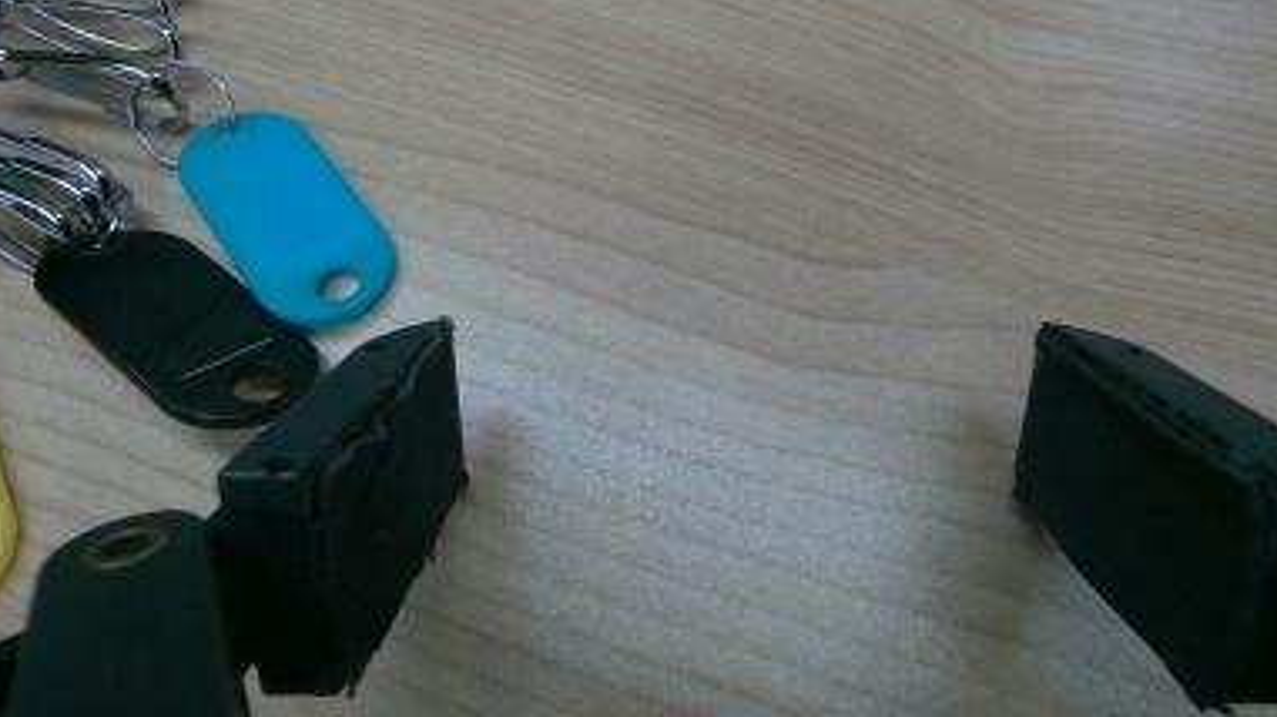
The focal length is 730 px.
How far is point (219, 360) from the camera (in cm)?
10.8
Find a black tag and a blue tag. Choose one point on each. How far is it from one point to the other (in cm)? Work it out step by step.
Black tag: pixel (169, 323), depth ≈ 11.0 cm
Blue tag: pixel (283, 219), depth ≈ 11.9 cm
Gap in the image plane ≈ 2.1 cm
Depth gap = 11.9 − 11.0 = 0.9 cm
Straight-line distance = √(gap in the image plane² + depth gap²) = √(2.1² + 0.9²) = 2.3 cm
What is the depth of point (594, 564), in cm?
9.9
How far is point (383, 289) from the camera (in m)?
0.117
